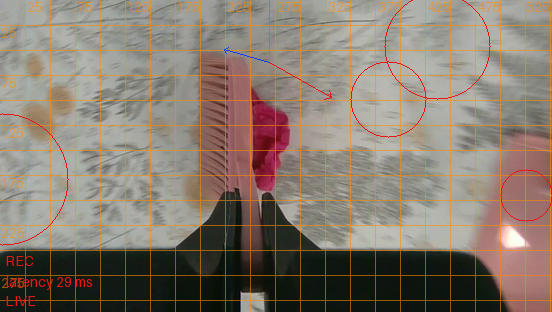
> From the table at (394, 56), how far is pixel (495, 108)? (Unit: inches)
2.9
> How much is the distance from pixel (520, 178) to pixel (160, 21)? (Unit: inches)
11.2
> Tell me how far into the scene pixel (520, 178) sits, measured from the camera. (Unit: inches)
9.4
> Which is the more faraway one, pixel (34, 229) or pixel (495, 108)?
pixel (34, 229)
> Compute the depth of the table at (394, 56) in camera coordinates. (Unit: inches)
9.1
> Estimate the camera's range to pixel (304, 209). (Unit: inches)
11.1
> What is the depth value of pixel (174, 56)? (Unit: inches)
10.4
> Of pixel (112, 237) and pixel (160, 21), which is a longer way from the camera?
pixel (112, 237)
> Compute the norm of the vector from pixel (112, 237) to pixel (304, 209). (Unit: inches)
8.2
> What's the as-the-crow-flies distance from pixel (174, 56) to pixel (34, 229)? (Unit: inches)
10.8
